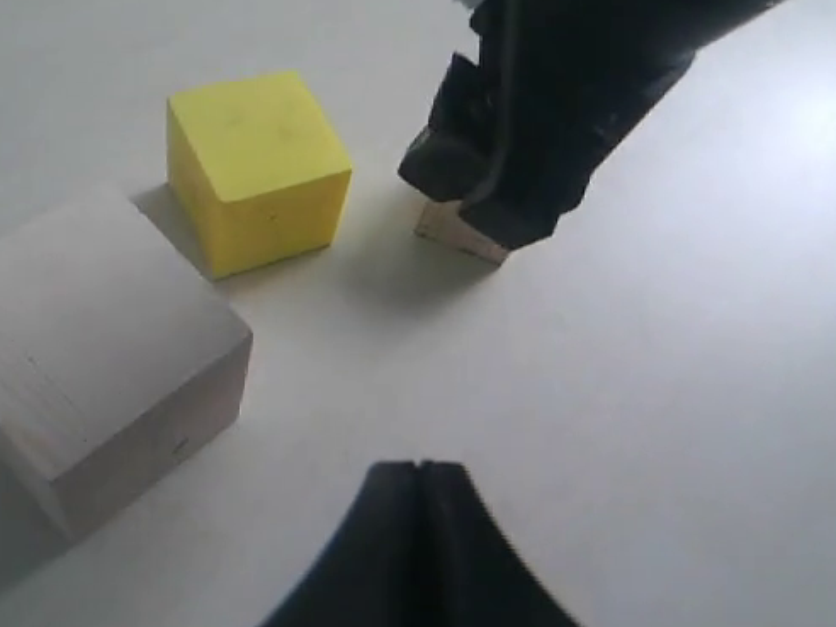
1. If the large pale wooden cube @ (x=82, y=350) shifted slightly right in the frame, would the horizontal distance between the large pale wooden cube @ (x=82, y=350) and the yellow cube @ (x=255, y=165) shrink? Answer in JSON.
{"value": "yes"}
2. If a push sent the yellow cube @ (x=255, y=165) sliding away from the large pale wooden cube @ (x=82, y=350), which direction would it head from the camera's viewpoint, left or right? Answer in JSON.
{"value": "right"}
